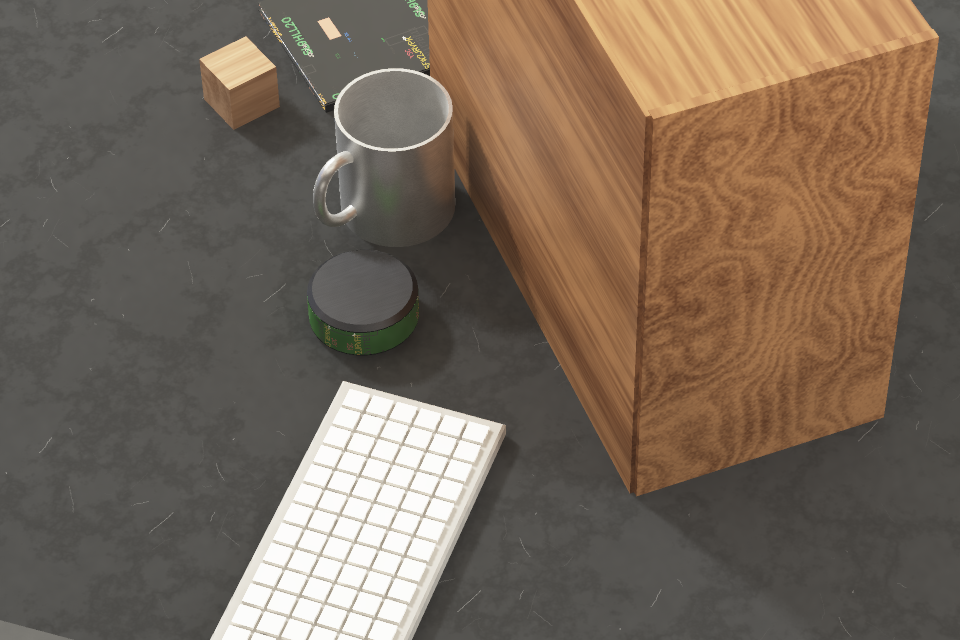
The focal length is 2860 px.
In camera coordinates, the block at <239, 82> has a depth of 2.31 m.
The distance between the lens and the can at <363, 302> is 2.17 m.
Straight-line distance, the block at <239, 82> to pixel <323, 182>: 0.17 m.
In this image, the depth of the mug at <387, 178> is roughly 2.20 m.
The vector from the mug at <387, 178> to the can at <363, 302> has a length of 0.10 m.
